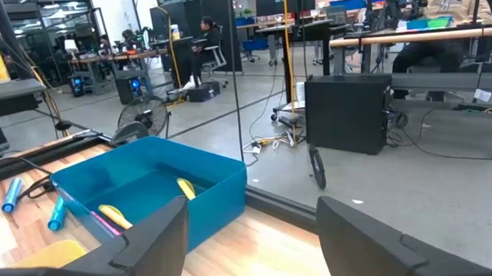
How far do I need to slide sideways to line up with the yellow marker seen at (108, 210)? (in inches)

7.2 in left to line up with the yellow marker seen at (108, 210).

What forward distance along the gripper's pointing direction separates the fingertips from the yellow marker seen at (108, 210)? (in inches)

The yellow marker seen at (108, 210): 11.0 in.

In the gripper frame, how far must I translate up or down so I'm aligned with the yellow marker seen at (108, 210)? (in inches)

Offset is 6.4 in down.

